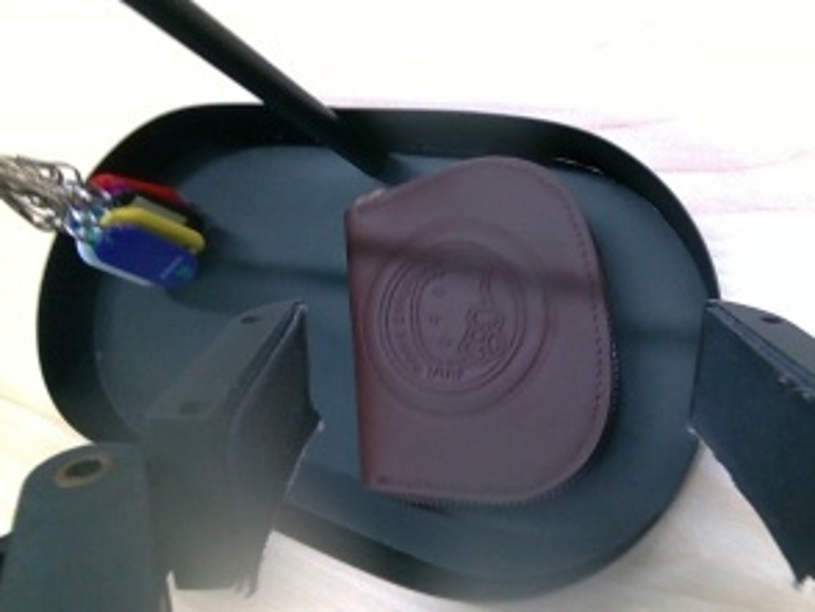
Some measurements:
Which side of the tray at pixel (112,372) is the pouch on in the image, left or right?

Right.

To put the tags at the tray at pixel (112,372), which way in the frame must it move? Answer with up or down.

Down.

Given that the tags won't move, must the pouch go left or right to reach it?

Left.

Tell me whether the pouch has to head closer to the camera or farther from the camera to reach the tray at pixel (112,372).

Farther.

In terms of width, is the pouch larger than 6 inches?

No.

